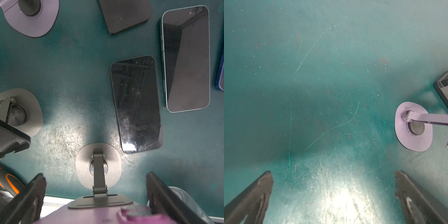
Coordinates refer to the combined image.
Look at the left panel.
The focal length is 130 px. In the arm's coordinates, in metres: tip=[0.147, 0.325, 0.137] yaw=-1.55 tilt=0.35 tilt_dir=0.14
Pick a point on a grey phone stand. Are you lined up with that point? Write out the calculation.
Grey phone stand: pixel (97, 166)
Going straight down, the gripper lands at: (96, 130)
Gap right in the picture ~ 0.003 m
Gap up in the picture ~ -0.044 m
Picture right, in the arm's axes = (cos(yaw), sin(yaw)) = (cos(-1.55), sin(-1.55)) = (0.021, -1.000)
Picture up, in the arm's axes = (-sin(yaw), cos(yaw)) = (1.000, 0.021)
Move = gap right * picture right + gap up * picture up = 0.003 * (0.021, -1.000) + (-0.044) * (1.000, 0.021) = (-0.044, -0.004) m
Goal = tip + move = (0.147, 0.325) + (-0.044, -0.004) = (0.103, 0.321) m
Length of the move = sqrt((-0.044)**2 + (-0.004)**2) = 0.044 m
Lined up (within 0.02 m)? 0.044 >= 0.02, so no
